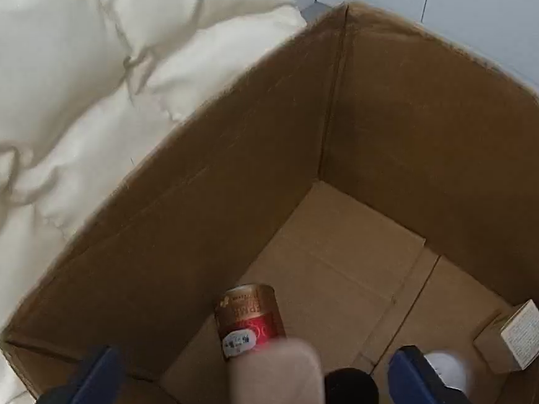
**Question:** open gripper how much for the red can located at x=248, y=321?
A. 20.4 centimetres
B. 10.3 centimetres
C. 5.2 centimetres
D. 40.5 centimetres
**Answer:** C

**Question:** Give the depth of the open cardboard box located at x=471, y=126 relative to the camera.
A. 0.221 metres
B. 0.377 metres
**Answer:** A

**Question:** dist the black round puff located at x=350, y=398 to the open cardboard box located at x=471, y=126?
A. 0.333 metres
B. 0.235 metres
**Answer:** B

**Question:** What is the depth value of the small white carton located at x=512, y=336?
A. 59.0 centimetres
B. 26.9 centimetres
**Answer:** B

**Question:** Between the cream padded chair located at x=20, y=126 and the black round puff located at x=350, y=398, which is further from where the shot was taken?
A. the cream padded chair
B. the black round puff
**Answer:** B

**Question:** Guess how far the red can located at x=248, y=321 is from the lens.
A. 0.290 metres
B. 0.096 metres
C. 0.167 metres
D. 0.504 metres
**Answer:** A

